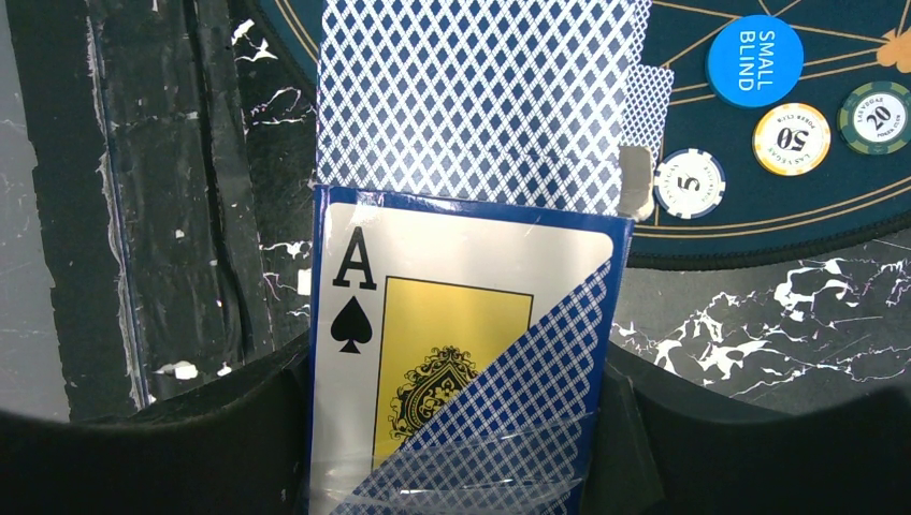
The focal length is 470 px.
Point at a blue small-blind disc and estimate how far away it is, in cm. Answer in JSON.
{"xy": [754, 64], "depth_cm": 25.5}
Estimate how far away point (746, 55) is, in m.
0.256
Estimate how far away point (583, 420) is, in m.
0.096
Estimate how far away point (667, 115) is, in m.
0.265
